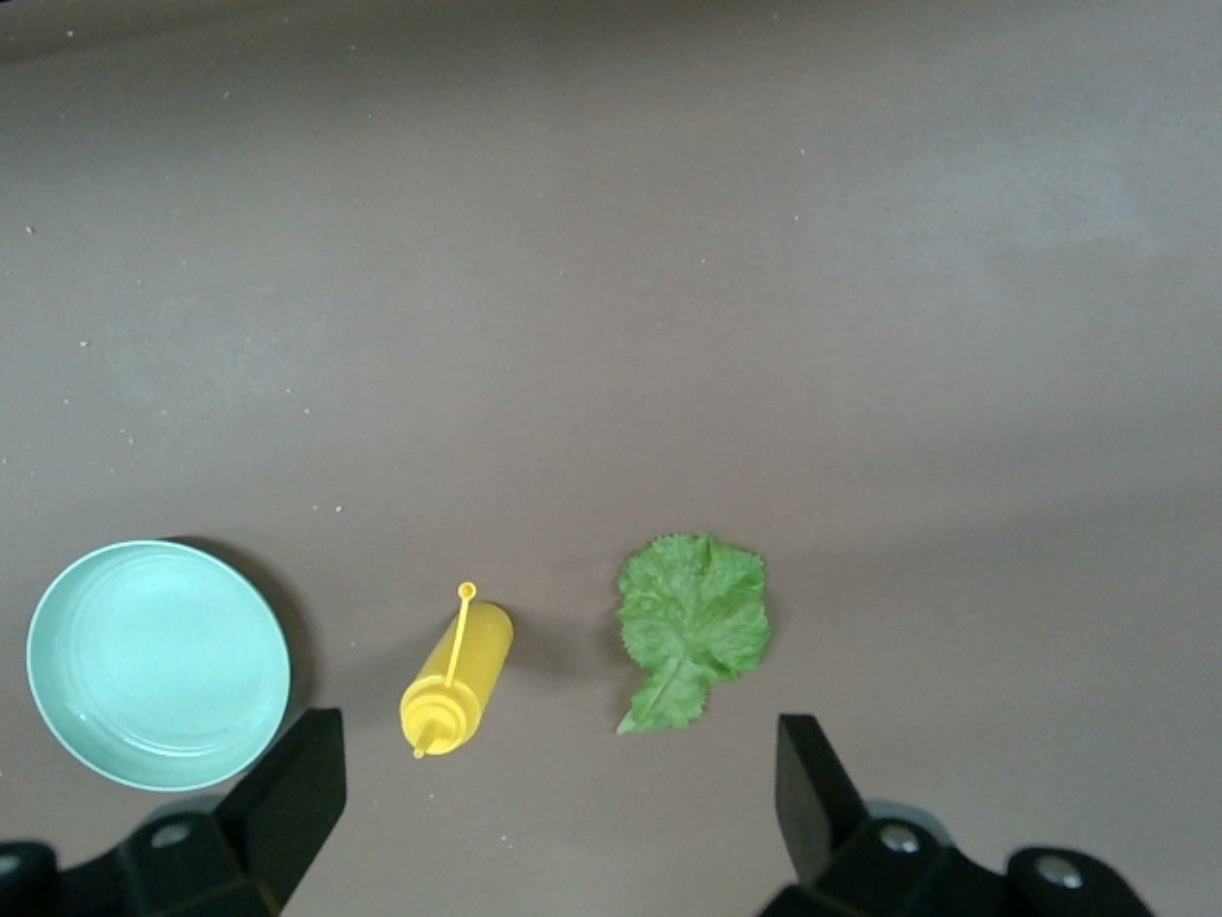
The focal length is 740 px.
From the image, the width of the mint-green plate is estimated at 19.7 cm.
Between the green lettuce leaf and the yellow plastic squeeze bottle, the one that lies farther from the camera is the green lettuce leaf.
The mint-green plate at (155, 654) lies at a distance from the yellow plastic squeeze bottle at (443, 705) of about 30.1 cm.
